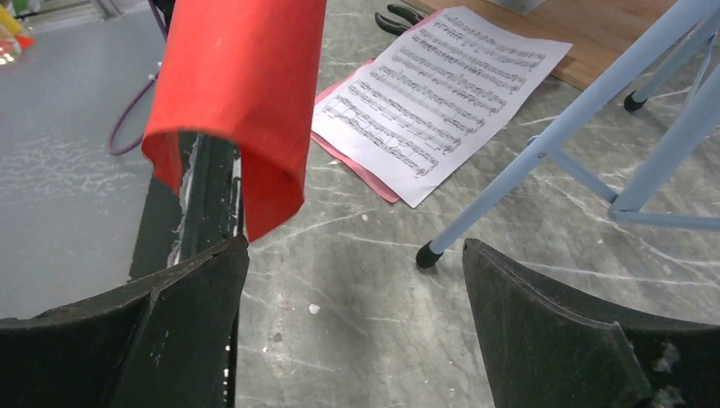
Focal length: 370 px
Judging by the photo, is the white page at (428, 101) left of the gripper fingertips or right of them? Right.
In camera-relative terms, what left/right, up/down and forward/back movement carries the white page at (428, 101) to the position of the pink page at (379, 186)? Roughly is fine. 66 millimetres to the left, 112 millimetres down, 64 millimetres back.
